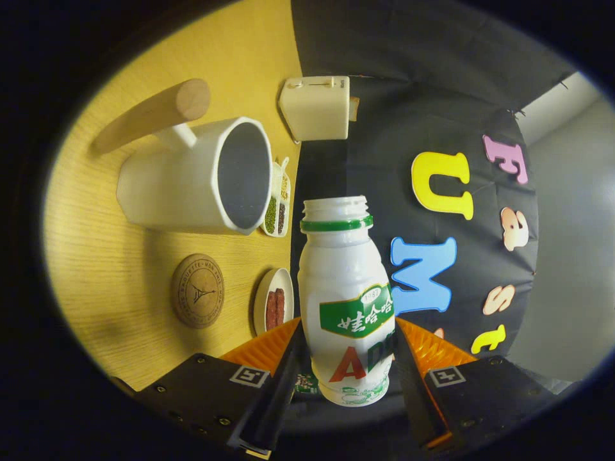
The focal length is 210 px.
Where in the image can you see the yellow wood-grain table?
[122, 307]

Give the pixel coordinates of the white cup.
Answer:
(193, 180)

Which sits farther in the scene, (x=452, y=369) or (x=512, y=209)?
(x=512, y=209)

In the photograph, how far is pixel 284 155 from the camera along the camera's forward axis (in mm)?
479

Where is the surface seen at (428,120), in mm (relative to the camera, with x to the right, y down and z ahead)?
(464, -534, 644)

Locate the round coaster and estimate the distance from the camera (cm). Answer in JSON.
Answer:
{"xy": [198, 291], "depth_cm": 19.3}

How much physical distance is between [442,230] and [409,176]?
10.03 inches

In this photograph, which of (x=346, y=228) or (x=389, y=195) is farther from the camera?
(x=389, y=195)

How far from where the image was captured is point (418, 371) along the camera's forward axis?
0.07m

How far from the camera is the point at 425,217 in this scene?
2.126ft

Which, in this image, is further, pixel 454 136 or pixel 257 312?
pixel 454 136

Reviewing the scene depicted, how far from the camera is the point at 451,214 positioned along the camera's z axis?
0.63 m

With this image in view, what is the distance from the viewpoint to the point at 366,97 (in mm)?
682

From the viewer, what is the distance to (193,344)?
0.543ft

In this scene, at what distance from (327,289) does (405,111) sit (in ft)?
2.94

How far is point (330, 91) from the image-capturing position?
0.35m

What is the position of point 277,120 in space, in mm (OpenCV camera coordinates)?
(-79, -274, 401)

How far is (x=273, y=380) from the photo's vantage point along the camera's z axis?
0.233 ft

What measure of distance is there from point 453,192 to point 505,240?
35.1 cm

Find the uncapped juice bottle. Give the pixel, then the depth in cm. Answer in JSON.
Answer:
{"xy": [346, 301], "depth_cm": 9.4}

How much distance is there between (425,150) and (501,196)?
41.3 cm
